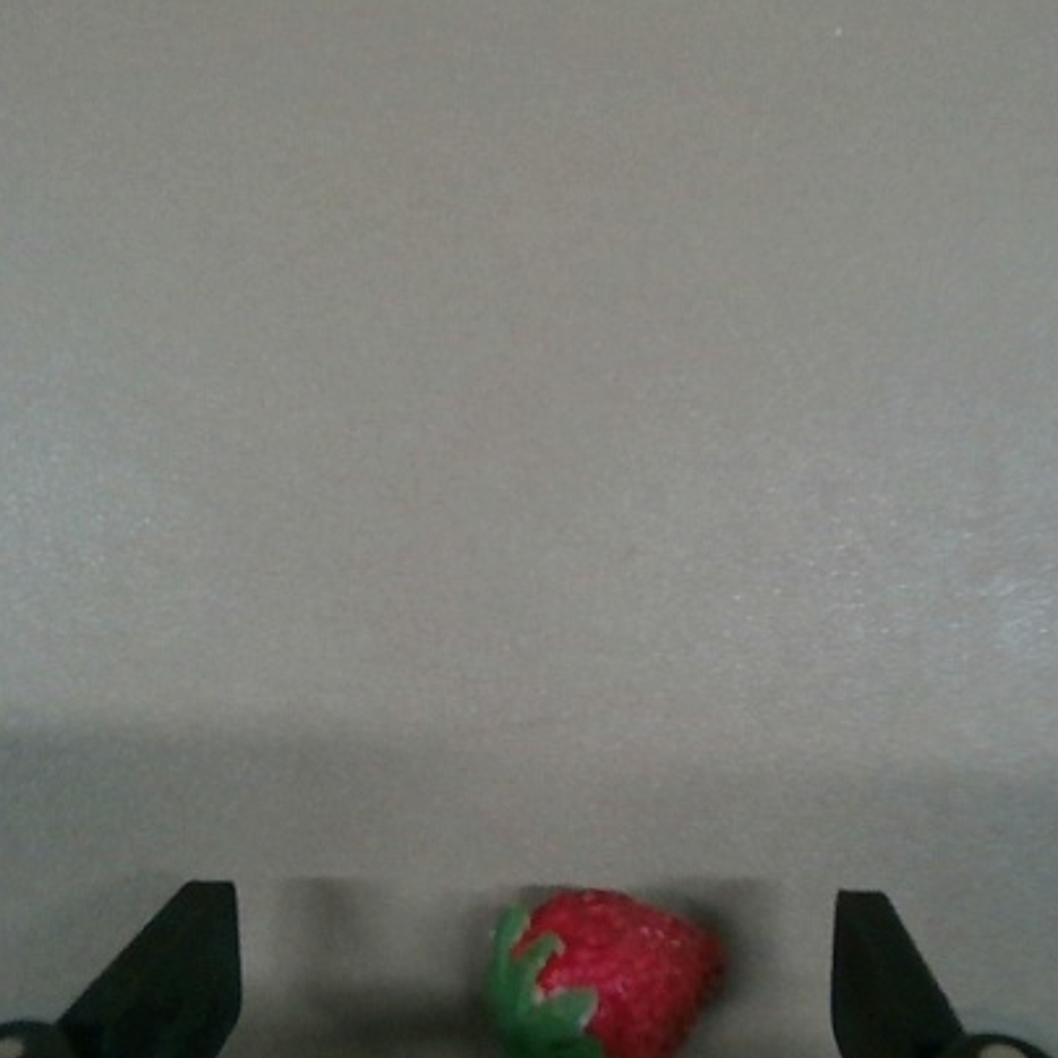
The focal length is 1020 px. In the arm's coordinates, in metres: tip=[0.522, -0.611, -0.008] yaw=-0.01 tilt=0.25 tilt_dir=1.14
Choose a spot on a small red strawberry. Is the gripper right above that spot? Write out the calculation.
Small red strawberry: at (602, 978)
Where the gripper would land: (537, 947)
Gap right in the picture ≈ 0.009 m
Gap up in the picture ≈ -0.001 m
Picture right, in the arm's axes = (cos(yaw), sin(yaw)) = (cos(-0.01), sin(-0.01)) = (1.000, -0.010)
Picture up, in the arm's axes = (-sin(yaw), cos(yaw)) = (0.010, 1.000)
Move = gap right × picture right + gap up × picture up = 0.009 × (1.000, -0.010) + (-0.001) × (0.010, 1.000) = (0.009, -0.001) m
Target = tip + move = (0.522, -0.611) + (0.009, -0.001) = (0.531, -0.612) m
Length of the move = √(0.009² + (-0.001)²) = 0.009 m
Lined up (within 0.02 m)? 0.009 < 0.02, so yes
